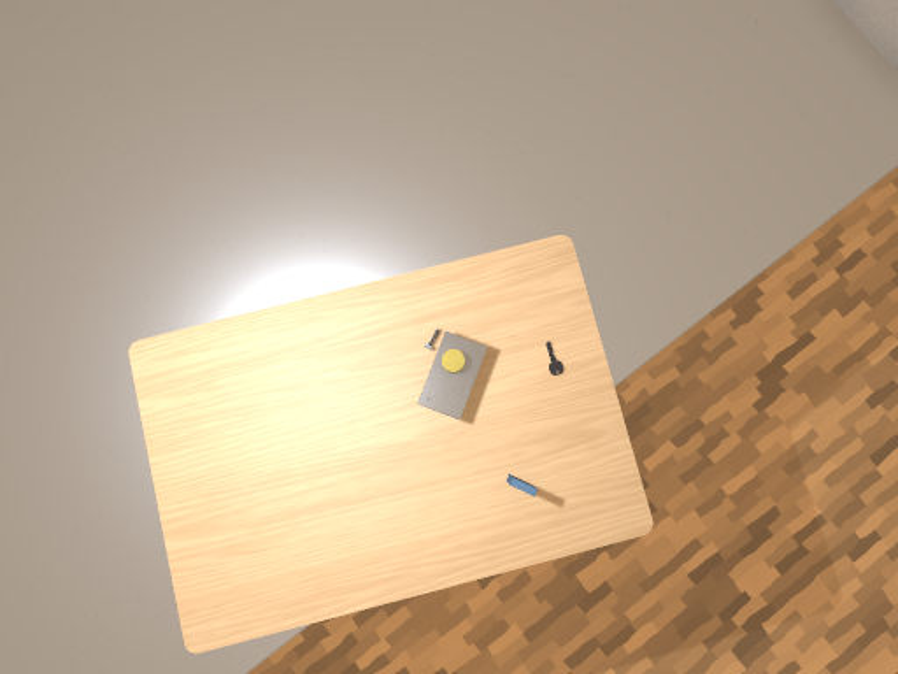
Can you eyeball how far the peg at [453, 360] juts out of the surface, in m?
0.019

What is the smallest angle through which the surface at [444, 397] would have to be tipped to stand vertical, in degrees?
90

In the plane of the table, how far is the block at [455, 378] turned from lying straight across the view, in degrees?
69

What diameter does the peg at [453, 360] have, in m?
0.031

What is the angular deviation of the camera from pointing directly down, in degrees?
7

